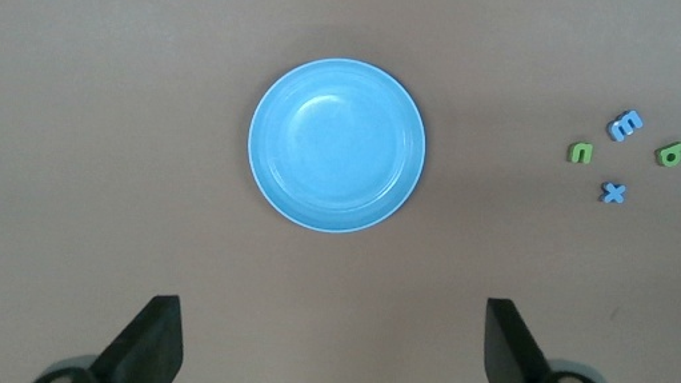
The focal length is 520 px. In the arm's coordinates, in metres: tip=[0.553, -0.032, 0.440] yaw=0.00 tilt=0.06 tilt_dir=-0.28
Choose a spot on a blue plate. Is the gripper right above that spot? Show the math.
Blue plate: pixel (336, 134)
Where the gripper would land: (335, 146)
Gap right in the image ~ 0.002 m
Gap up in the image ~ 0.015 m
Image right, in the arm's axes = (cos(yaw), sin(yaw)) = (cos(0.00), sin(0.00)) = (1.000, 0.000)
Image up, in the arm's axes = (-sin(yaw), cos(yaw)) = (0.000, 1.000)
Move = gap right * image right + gap up * image up = 0.002 * (1.000, 0.000) + 0.015 * (0.000, 1.000) = (0.002, 0.015) m
Goal = tip + move = (0.553, -0.032) + (0.002, 0.015) = (0.555, -0.017) m
Distance to move = sqrt(0.002**2 + 0.015**2) = 0.015 m
Lined up (within 0.02 m)? 0.015 < 0.02, so yes
